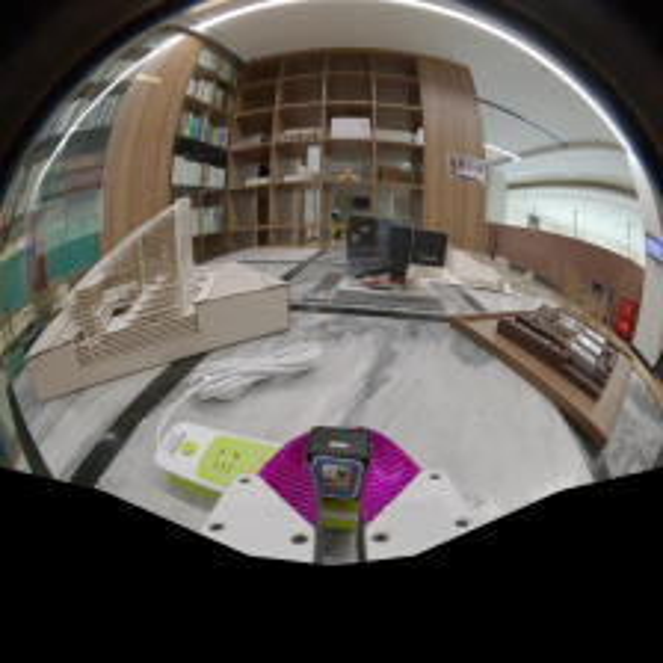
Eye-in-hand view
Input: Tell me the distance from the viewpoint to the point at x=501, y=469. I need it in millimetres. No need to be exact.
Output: 188 mm
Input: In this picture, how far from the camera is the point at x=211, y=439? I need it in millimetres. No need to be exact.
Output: 196 mm
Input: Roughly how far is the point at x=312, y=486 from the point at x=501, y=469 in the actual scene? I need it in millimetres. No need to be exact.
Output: 217 mm
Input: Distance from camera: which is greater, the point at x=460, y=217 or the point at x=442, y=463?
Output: the point at x=460, y=217
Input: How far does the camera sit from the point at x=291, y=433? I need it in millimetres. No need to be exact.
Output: 250 mm
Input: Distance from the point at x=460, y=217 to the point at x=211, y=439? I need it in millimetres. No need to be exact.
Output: 2817 mm
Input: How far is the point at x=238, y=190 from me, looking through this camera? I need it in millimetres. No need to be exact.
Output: 2546 mm
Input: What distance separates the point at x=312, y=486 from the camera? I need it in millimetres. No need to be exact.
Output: 92 mm
